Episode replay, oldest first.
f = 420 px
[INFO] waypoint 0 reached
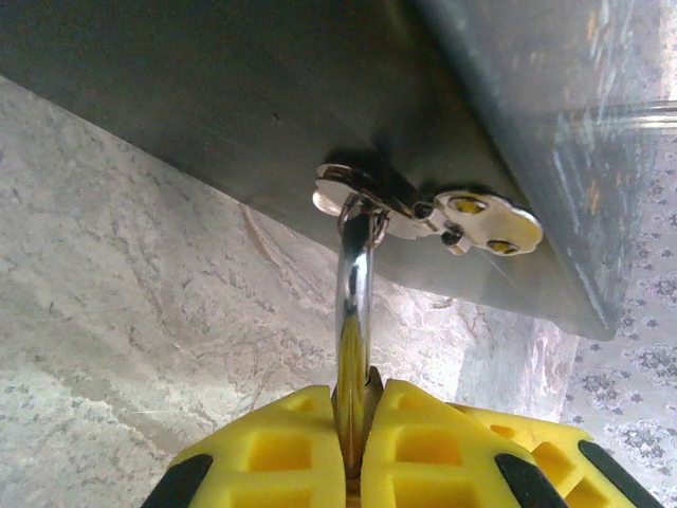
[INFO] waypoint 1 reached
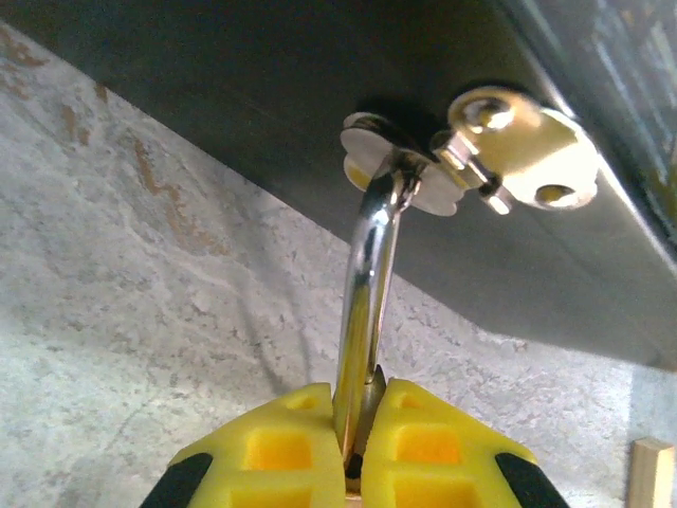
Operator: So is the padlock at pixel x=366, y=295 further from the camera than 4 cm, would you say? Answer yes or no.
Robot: yes
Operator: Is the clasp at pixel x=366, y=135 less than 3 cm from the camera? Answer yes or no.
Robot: no
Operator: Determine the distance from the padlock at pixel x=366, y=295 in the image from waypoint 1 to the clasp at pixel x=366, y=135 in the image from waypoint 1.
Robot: 2.4 cm
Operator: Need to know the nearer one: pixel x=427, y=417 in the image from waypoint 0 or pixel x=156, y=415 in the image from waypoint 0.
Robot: pixel x=427, y=417 in the image from waypoint 0
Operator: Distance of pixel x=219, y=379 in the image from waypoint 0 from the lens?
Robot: 12.3 cm
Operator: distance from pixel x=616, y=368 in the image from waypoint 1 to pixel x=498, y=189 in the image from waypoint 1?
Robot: 24.5 cm
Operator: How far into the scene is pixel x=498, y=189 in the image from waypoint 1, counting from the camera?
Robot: 5.7 cm
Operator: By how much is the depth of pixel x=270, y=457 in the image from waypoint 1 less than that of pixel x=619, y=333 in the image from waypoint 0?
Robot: 57.6 cm
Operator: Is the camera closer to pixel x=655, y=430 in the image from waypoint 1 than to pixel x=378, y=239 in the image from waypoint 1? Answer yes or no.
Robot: no
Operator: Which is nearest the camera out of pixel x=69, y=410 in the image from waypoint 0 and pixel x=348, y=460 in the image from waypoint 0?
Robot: pixel x=348, y=460 in the image from waypoint 0
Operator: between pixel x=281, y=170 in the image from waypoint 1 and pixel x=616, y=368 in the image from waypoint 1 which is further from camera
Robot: pixel x=616, y=368 in the image from waypoint 1
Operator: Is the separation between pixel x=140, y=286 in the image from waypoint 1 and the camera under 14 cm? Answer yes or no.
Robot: yes
